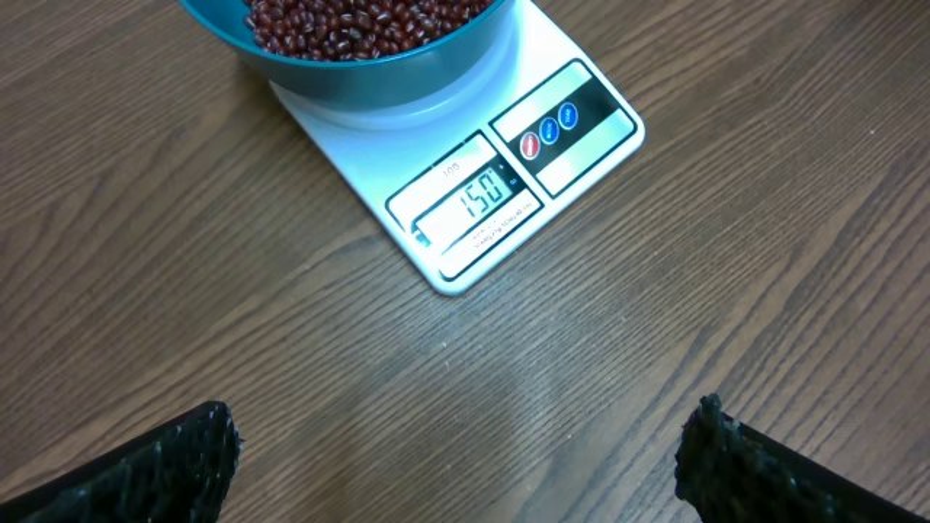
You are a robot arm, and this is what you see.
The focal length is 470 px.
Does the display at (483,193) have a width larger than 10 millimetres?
Yes.

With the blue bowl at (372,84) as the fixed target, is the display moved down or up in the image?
Up.

